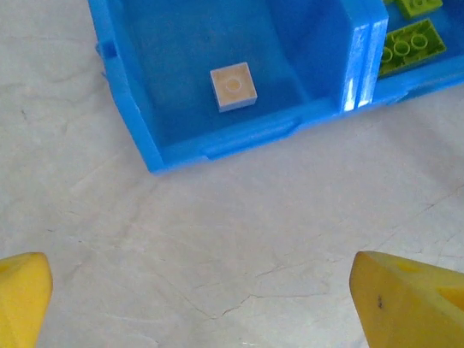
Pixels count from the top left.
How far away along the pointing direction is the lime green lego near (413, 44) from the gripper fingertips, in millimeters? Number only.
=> 220
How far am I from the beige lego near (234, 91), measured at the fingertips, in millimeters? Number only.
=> 200
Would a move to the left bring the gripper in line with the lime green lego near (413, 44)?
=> no
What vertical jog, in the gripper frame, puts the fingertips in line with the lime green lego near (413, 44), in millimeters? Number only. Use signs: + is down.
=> -25
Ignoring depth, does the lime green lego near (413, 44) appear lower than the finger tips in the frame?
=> no
